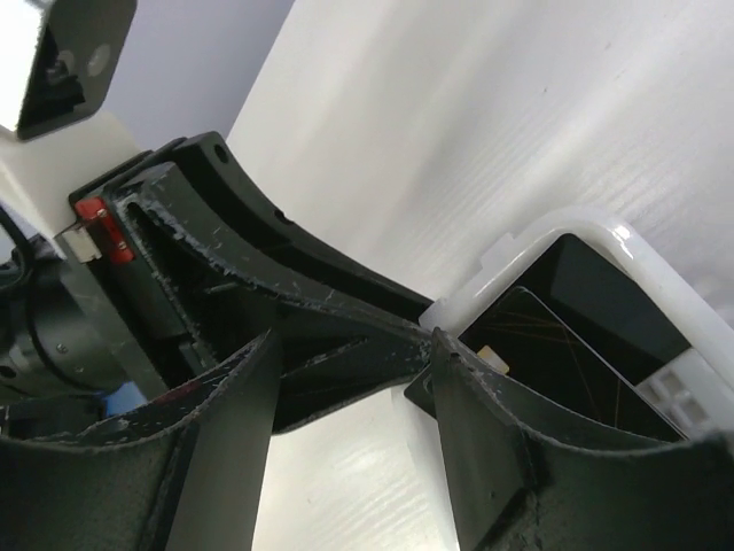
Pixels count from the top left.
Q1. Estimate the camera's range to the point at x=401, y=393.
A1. 17.4 cm

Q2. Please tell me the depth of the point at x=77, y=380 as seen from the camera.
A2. 15.8 cm

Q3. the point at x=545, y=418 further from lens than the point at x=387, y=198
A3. No

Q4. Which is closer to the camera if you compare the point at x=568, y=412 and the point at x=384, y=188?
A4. The point at x=568, y=412

